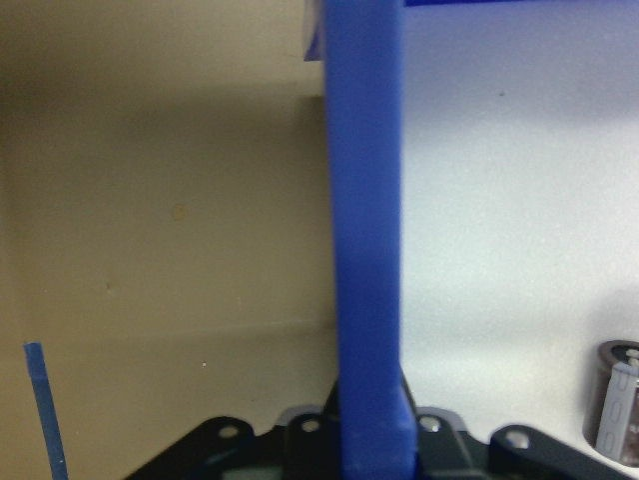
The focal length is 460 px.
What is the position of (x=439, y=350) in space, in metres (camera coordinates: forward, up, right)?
(0.281, -0.067, 0.071)

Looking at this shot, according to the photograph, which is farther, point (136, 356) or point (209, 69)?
point (136, 356)

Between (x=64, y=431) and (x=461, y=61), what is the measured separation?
0.314 meters

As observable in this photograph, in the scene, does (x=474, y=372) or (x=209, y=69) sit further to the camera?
(x=474, y=372)

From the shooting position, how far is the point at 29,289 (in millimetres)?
261

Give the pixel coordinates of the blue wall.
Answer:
(366, 249)

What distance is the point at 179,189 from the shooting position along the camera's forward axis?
10.07 inches

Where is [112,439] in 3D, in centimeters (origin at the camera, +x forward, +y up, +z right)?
(28.1, -12.1, -12.9)

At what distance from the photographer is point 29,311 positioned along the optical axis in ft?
0.864

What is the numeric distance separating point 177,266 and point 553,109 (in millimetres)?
228

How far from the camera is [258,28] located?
0.243 meters

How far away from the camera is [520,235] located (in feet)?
0.890

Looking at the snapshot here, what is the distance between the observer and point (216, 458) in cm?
10.2

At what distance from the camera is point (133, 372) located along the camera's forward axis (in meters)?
0.274

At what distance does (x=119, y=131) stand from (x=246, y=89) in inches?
2.83

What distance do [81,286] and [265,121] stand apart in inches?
5.51

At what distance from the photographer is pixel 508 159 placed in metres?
0.261
